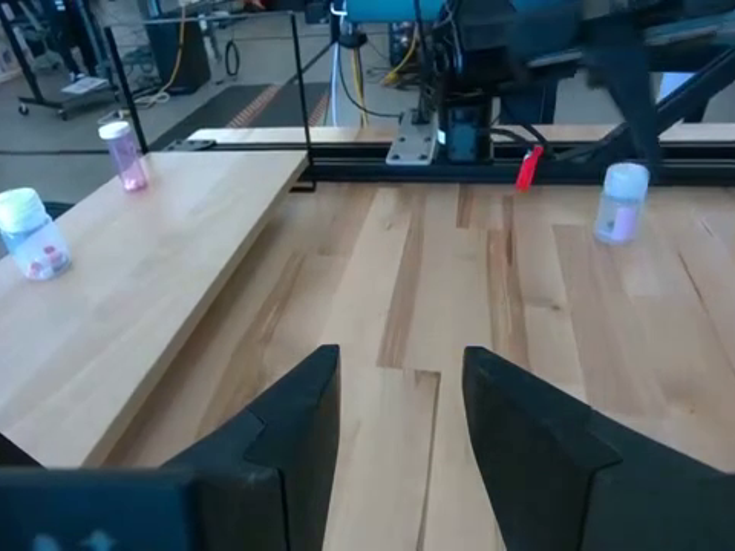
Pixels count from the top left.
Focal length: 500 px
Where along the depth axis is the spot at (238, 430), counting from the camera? Looks like 6.7 cm.
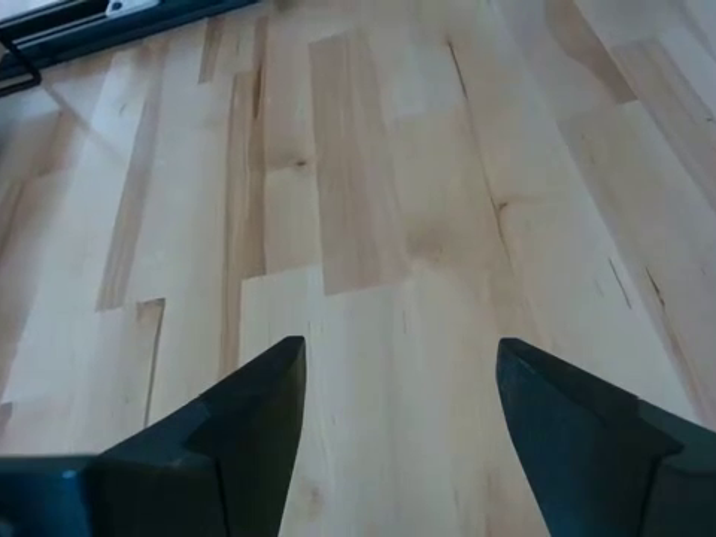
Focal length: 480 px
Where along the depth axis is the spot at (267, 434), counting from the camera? Looks like 7.7 cm.
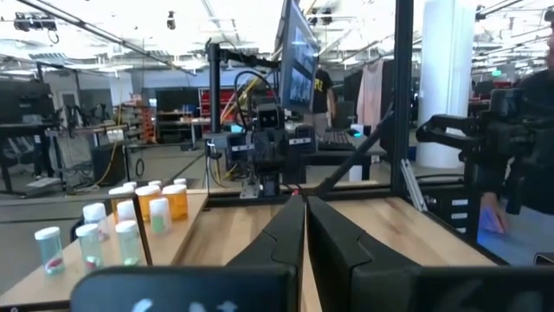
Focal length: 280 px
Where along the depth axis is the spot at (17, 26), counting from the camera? Looks like 372.9 cm.
